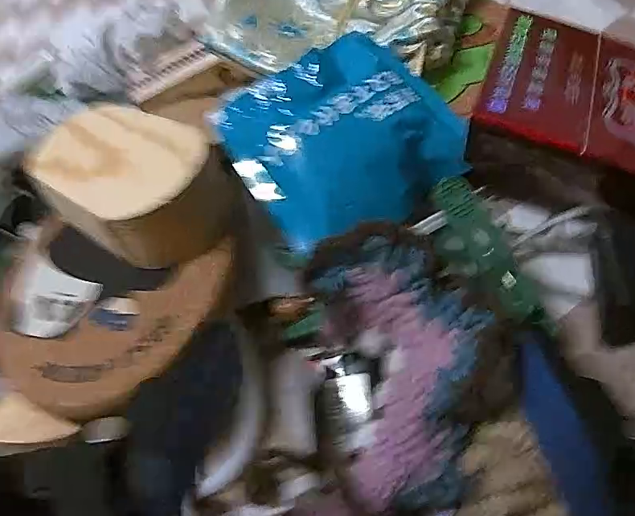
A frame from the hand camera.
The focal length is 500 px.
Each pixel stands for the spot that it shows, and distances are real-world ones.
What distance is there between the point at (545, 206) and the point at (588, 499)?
9.1 cm

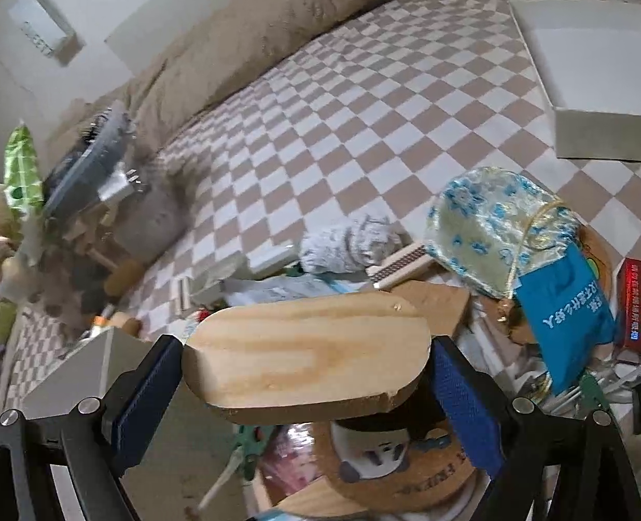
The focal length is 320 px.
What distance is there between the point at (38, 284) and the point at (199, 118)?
58.0 cm

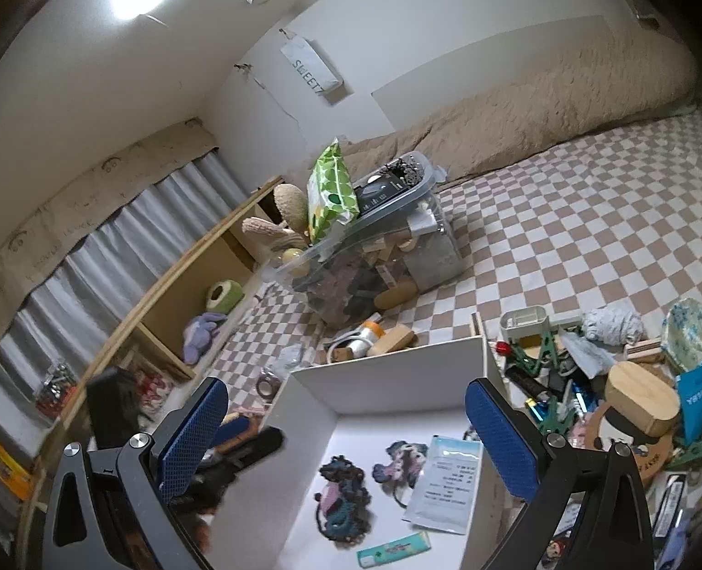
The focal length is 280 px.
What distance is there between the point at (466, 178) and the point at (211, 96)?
134.2 cm

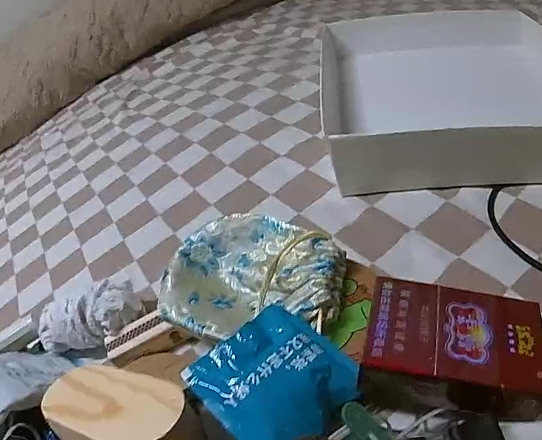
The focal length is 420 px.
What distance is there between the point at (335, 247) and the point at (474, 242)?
9.3 cm

